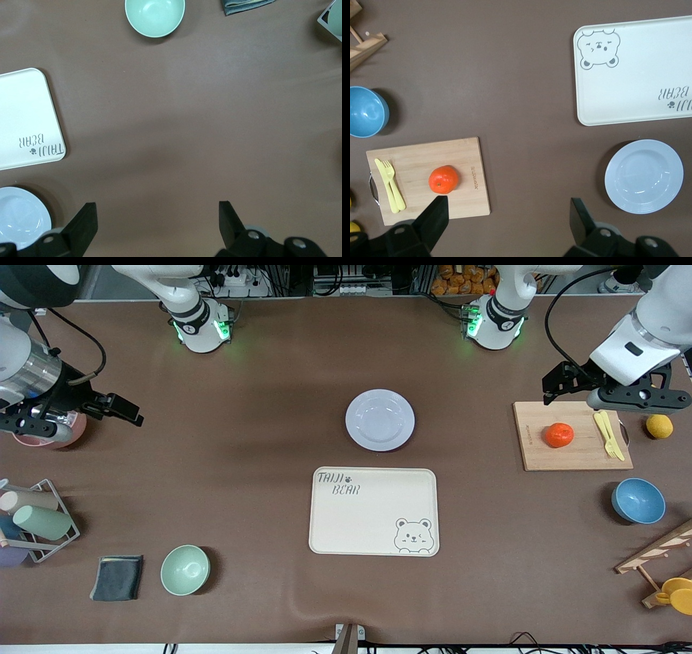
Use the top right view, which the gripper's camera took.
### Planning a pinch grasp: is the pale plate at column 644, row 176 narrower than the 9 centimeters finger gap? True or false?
False

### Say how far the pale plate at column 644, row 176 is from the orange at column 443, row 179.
Straight line: 56.9 centimeters.

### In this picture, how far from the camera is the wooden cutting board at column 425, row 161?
60.0 centimeters from the camera.

